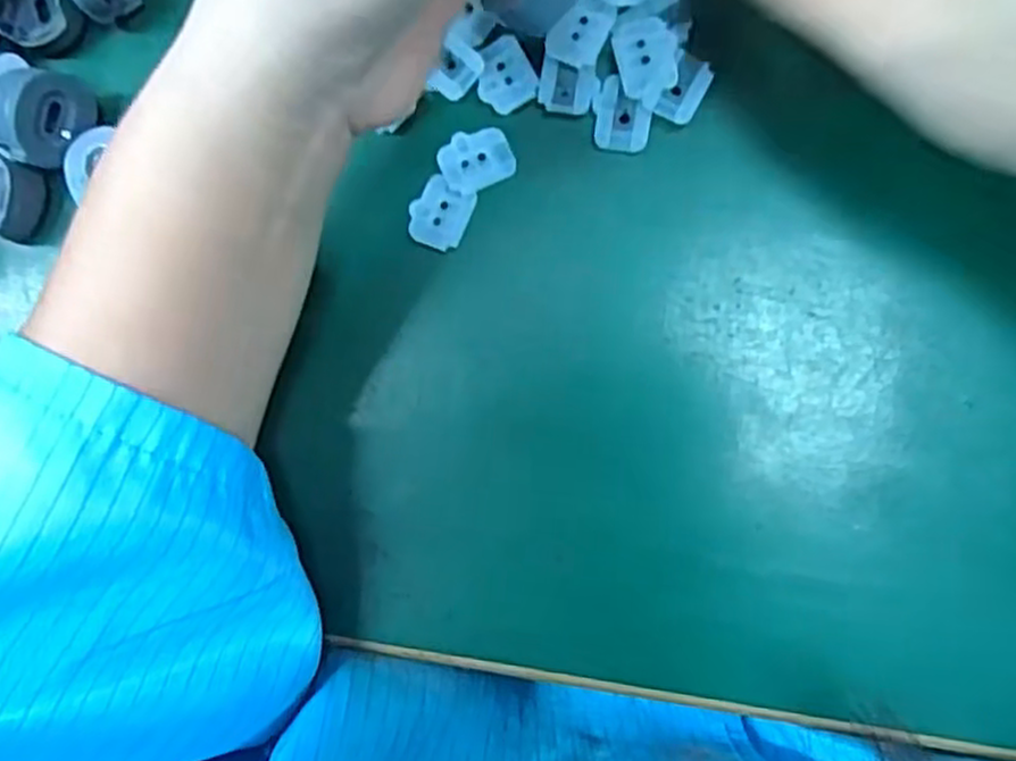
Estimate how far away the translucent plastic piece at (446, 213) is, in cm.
24.9
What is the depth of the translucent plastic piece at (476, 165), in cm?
24.9
